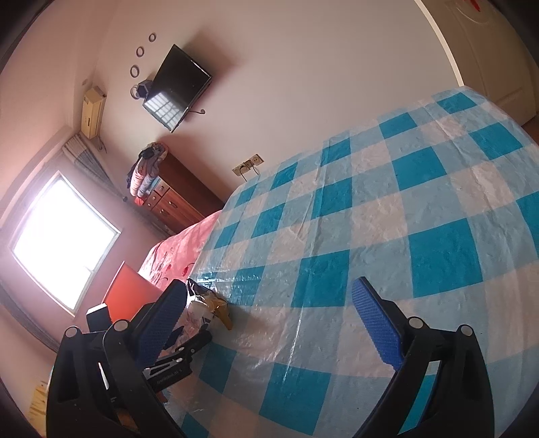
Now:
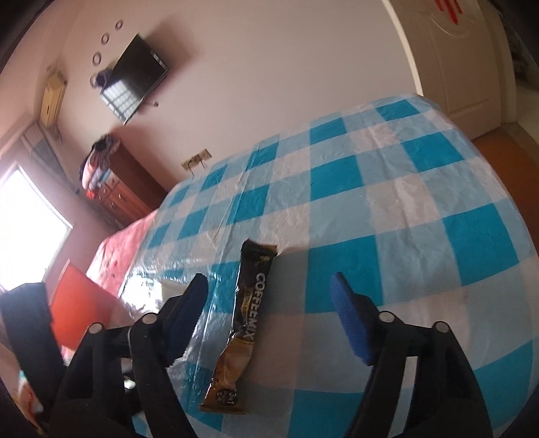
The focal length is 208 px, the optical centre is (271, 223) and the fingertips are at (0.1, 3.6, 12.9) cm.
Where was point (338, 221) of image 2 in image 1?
[432, 207]
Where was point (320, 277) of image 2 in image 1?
[423, 261]
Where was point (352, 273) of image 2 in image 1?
[453, 254]
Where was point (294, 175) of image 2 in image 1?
[376, 167]
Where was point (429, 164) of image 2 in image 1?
[497, 152]
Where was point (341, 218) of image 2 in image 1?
[434, 204]
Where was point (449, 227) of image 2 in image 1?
[523, 208]
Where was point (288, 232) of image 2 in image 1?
[384, 220]
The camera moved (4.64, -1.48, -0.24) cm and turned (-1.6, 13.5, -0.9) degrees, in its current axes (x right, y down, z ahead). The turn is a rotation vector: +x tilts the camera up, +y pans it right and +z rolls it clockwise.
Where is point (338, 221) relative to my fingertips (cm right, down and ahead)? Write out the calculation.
Same point in image 1: (432, 207)
Lens distortion: too large to triangulate
Depth ≈ 17.3 cm
Right of the camera = (x − centre x) × depth ÷ focal length = (338 − 271) × 17.3 ÷ 208 = 5.6 cm
Down from the camera = (y − centre y) × depth ÷ focal length = (221 − 223) × 17.3 ÷ 208 = -0.2 cm
Offset = (right, down, depth) − fingertips = (5.6, -0.2, 17.3) − (0.1, 3.6, 12.9) = (5.5, -3.8, 4.4) cm
Would the fingertips close on that exact spot? no
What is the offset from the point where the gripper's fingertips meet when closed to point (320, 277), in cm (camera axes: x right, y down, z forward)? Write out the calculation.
Same point in image 1: (423, 261)
Lens distortion: too large to triangulate
Depth ≈ 15.0 cm
Right of the camera ≈ 3.7 cm
Down from the camera ≈ 4.1 cm
Offset = (right, down, depth) − fingertips = (3.7, 4.1, 15.0) − (0.1, 3.6, 12.9) = (3.6, 0.5, 2.1) cm
Would the fingertips close on that exact spot? no
